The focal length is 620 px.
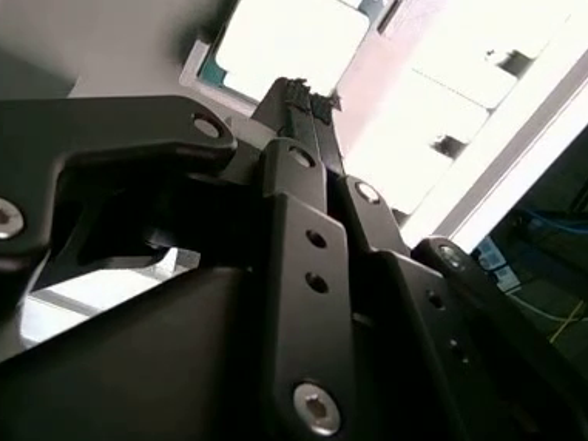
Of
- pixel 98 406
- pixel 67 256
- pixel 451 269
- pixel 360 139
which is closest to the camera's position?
pixel 98 406

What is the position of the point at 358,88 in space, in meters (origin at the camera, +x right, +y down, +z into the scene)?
(0.024, -0.049, 0.232)

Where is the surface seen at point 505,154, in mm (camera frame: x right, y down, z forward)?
(86, -27, 258)

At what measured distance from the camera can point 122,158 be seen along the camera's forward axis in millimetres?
98

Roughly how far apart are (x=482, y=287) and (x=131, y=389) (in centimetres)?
8.1

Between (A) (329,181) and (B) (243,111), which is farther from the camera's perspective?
(B) (243,111)

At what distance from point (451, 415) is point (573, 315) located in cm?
148.9

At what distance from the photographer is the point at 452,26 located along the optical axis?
22.8cm

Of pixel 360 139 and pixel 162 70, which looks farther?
pixel 360 139

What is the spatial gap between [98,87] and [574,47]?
177 millimetres

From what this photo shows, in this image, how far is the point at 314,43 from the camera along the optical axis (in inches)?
8.13

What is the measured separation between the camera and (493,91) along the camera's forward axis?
243 millimetres

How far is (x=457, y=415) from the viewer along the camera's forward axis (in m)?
0.081

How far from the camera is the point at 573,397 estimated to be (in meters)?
0.107

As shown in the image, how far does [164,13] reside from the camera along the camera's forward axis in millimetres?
213

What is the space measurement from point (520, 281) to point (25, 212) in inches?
55.76

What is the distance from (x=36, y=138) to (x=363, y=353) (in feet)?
0.194

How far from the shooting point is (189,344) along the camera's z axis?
78 mm

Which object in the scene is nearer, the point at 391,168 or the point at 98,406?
the point at 98,406

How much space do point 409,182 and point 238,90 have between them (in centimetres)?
8.9

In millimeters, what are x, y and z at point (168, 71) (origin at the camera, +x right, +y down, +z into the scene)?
(-46, -55, 225)

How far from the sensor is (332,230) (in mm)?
107

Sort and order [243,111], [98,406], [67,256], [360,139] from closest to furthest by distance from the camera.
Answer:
[98,406] → [67,256] → [243,111] → [360,139]
